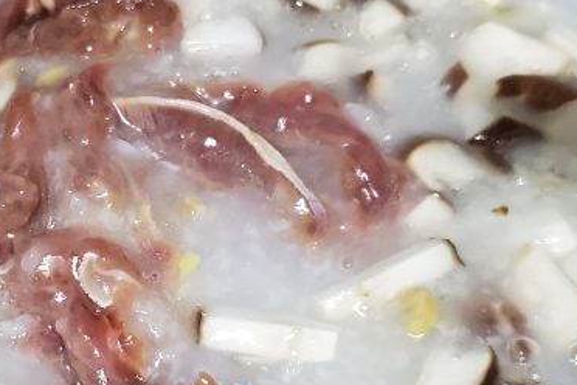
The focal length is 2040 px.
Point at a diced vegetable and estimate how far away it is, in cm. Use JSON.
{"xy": [266, 337], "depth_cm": 45.7}
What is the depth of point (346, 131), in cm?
49.9
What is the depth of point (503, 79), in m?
0.514
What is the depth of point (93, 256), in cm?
46.9
